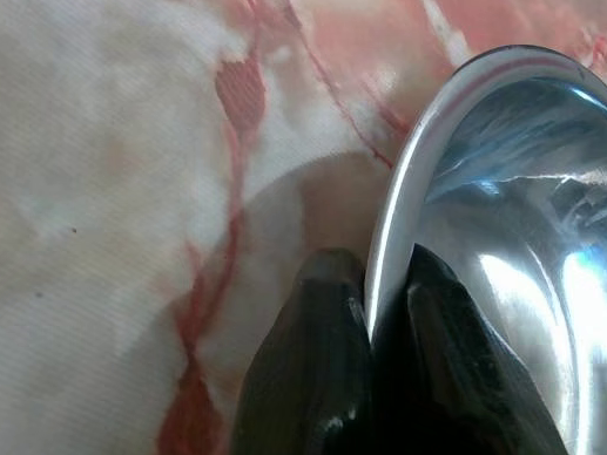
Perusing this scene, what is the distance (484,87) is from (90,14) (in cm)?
9.2

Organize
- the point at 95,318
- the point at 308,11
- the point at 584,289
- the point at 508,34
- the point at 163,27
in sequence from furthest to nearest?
the point at 508,34, the point at 584,289, the point at 308,11, the point at 163,27, the point at 95,318

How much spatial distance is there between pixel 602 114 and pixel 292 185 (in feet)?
0.326

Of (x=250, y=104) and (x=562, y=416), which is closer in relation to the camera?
(x=250, y=104)

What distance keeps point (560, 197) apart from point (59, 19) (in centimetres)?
15.5

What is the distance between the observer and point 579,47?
227 millimetres

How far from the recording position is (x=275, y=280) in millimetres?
119

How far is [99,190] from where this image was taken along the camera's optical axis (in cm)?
10.2

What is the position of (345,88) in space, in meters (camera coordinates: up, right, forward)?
(0.042, 0.013, 0.143)

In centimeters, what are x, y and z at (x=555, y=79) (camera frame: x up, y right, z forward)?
(4.1, 7.0, 12.7)

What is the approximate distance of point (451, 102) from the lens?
103 mm

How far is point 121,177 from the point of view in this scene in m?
0.105

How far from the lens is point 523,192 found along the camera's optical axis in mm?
155

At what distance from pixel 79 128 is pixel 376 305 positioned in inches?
2.91

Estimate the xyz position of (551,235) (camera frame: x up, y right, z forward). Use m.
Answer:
(-0.003, 0.088, 0.163)

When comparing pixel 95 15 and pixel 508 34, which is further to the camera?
pixel 508 34

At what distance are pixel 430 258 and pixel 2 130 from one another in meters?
0.085

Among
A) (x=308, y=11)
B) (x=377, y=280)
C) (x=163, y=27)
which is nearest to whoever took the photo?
(x=377, y=280)

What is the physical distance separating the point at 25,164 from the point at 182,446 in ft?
0.214

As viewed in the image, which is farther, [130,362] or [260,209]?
[260,209]

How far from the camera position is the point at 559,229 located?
16.3 centimetres

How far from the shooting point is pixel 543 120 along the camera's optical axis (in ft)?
0.462

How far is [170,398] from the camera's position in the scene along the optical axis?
0.332 feet
